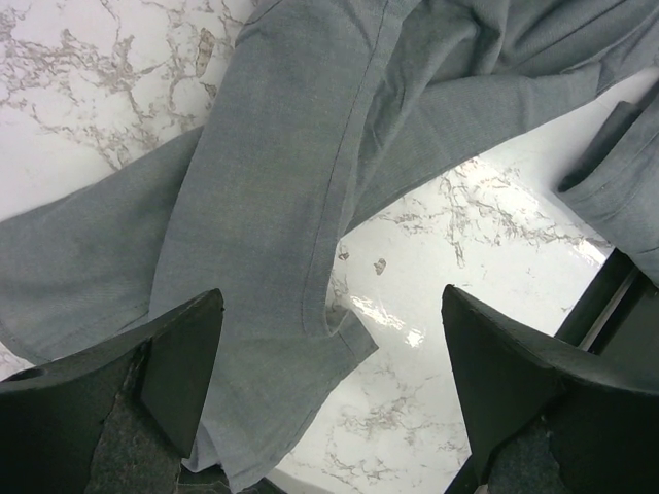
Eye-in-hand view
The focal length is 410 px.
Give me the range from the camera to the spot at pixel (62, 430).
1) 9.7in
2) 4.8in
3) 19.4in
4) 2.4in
4)
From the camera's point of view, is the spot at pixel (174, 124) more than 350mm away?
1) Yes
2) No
2)
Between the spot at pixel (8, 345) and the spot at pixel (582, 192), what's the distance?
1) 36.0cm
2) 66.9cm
1)
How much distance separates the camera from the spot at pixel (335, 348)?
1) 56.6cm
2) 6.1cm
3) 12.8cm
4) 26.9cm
4)
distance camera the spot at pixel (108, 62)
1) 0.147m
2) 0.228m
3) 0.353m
2)
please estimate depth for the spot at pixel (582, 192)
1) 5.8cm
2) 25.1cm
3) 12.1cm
2)
